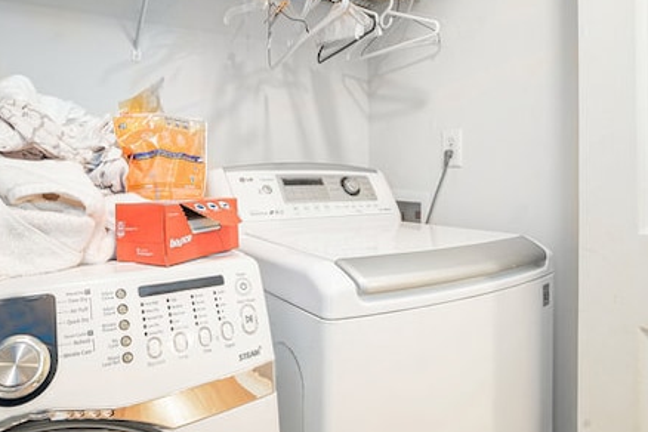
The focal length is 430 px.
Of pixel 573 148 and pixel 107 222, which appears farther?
pixel 573 148

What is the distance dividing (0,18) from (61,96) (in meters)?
0.26

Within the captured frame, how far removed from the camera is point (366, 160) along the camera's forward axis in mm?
1881

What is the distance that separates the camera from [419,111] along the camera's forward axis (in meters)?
1.62

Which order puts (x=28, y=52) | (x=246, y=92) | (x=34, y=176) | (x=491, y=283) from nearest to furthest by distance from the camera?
(x=34, y=176), (x=491, y=283), (x=28, y=52), (x=246, y=92)

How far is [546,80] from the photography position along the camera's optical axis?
1.23 metres

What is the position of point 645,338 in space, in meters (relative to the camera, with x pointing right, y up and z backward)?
(0.62, -0.23, -0.92)

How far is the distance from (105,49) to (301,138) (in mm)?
769

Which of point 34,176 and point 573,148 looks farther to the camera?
point 573,148

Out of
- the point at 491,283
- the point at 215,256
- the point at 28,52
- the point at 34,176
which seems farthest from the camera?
the point at 28,52

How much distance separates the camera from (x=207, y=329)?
652mm

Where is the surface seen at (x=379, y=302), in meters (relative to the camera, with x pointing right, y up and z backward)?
(0.09, -0.15, -0.78)

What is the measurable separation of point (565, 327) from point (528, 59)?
2.48ft

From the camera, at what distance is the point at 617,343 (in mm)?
948

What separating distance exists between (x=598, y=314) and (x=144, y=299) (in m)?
0.91

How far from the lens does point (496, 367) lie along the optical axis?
96 centimetres

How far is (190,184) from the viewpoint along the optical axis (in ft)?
3.46

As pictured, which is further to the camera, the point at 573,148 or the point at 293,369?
the point at 573,148

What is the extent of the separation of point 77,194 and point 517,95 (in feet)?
3.96

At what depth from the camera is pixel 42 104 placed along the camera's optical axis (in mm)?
899

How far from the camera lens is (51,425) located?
0.54 m

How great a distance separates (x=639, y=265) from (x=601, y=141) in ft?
0.83

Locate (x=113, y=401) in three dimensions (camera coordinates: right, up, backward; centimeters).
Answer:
(-27, -24, -56)
